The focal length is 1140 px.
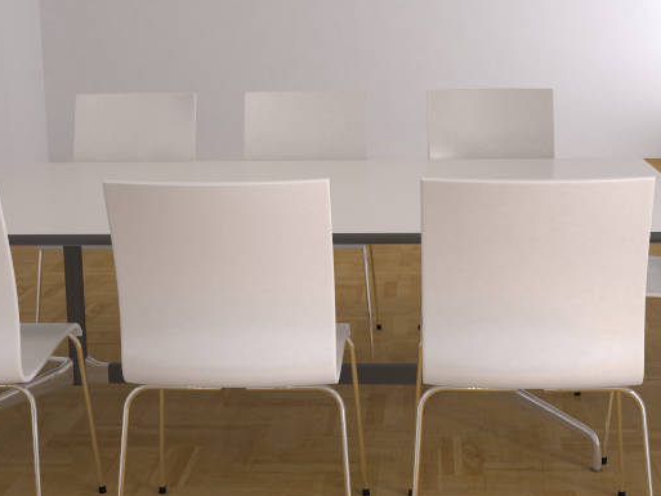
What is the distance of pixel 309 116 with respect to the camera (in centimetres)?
436

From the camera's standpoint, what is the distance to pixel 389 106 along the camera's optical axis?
870cm

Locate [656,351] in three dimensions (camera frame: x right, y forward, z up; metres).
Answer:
(1.18, 4.14, -0.37)

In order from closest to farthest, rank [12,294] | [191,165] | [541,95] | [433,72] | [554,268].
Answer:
[554,268] < [12,294] < [191,165] < [541,95] < [433,72]

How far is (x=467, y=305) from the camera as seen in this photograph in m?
2.44

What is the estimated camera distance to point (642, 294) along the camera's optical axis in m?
2.42

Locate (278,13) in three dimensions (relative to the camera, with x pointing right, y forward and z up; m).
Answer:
(-0.39, 8.61, 1.79)

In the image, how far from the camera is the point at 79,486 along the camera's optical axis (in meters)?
3.15

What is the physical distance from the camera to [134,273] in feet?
8.14

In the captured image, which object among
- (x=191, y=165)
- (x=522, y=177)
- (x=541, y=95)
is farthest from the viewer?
(x=541, y=95)

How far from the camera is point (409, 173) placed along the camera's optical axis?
12.0ft

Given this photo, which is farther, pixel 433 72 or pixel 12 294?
pixel 433 72

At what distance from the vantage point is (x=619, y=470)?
9.72ft

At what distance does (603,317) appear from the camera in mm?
2422

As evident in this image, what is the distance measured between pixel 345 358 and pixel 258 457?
900 millimetres

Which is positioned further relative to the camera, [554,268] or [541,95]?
[541,95]

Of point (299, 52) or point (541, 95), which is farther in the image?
point (299, 52)

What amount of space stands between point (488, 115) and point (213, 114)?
4798 millimetres

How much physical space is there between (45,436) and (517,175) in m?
1.64

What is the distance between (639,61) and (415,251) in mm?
3600

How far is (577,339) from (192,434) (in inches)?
57.3

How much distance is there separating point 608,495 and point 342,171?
1.33 metres

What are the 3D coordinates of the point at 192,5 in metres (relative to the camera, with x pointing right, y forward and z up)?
(-1.06, 8.65, 1.85)
